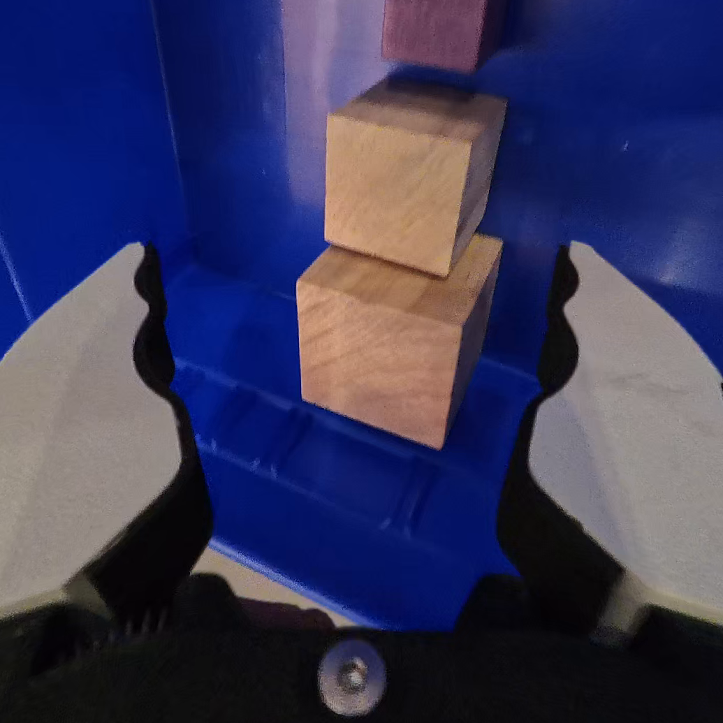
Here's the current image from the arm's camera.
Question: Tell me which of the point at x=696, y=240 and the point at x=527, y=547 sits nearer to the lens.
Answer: It's the point at x=527, y=547.

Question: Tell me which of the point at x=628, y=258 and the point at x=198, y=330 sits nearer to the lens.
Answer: It's the point at x=628, y=258.

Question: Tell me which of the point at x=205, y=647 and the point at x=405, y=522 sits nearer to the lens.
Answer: It's the point at x=205, y=647.

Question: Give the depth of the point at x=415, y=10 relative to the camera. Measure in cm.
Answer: The point at x=415, y=10 sits about 12.4 centimetres away.

